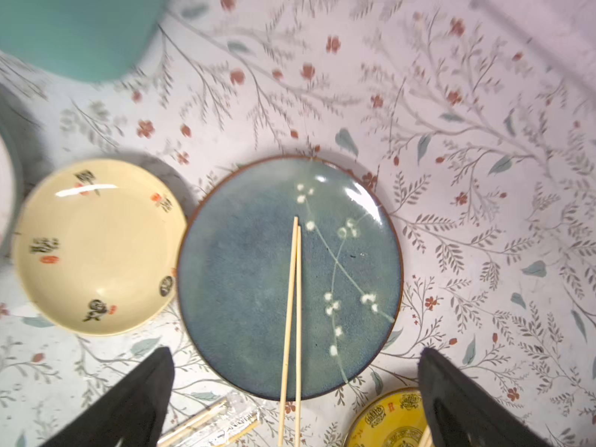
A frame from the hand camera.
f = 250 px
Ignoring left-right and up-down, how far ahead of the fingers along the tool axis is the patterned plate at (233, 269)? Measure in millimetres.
140 millimetres
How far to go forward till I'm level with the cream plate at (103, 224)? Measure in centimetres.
15.5 centimetres
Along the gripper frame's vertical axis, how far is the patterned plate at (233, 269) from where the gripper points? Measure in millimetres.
down by 64 millimetres
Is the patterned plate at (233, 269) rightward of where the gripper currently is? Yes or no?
no
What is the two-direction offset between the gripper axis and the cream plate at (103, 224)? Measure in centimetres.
left by 19.2 centimetres, down by 2.5 centimetres
